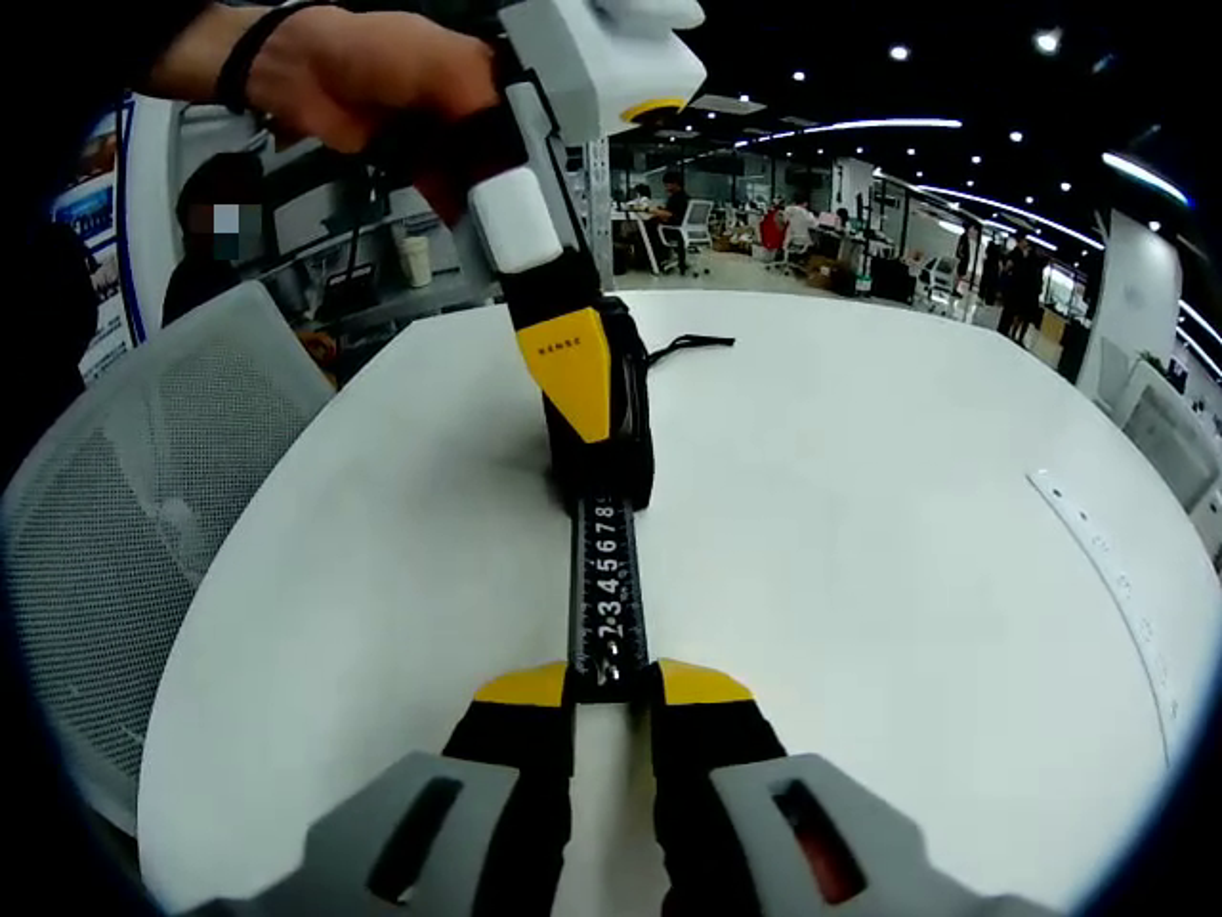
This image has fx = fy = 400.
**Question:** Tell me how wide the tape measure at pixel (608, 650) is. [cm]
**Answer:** about 2.3 centimetres

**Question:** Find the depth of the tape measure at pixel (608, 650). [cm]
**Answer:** about 11.6 centimetres

